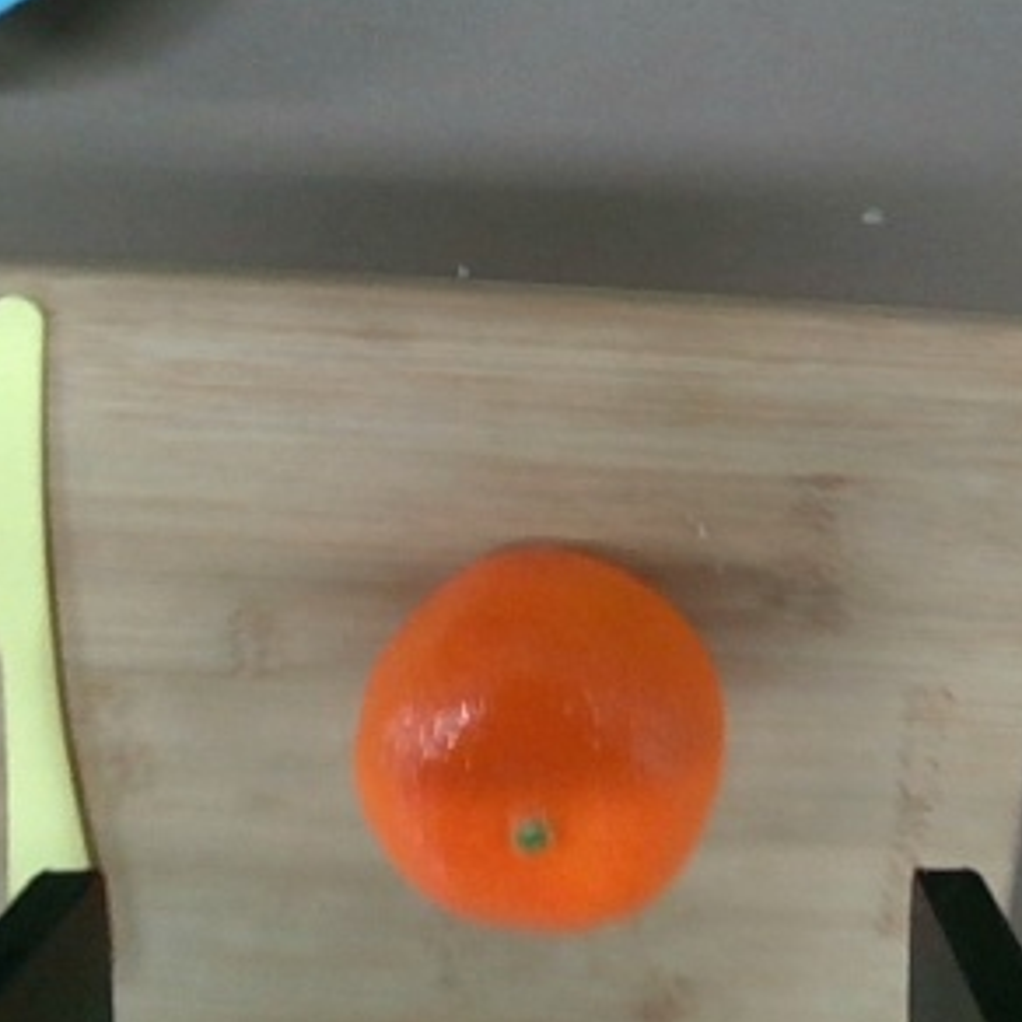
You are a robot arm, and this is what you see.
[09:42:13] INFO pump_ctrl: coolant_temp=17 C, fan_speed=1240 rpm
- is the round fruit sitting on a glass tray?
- no, it's sitting on a wooden board.
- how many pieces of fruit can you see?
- just one
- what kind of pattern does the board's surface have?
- streaky wood grain
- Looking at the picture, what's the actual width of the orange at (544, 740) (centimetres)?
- approx. 7.2 centimetres
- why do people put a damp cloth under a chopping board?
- it keeps the board from sliding around while they cut.
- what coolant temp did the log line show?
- the coolant temp was 17 C.
